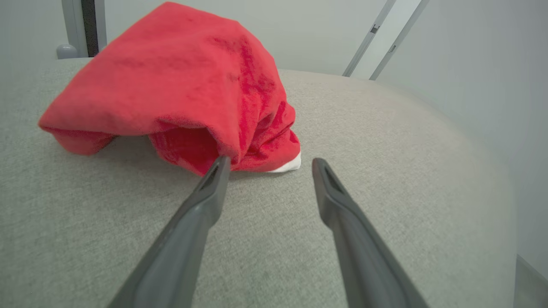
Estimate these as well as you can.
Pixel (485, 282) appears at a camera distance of 17.5 cm.
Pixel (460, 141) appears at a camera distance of 46.1 cm.
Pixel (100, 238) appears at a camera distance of 11.2 cm.
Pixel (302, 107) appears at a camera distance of 29.8 cm.
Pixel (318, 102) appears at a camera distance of 33.1 cm.
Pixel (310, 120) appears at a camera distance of 27.5 cm.
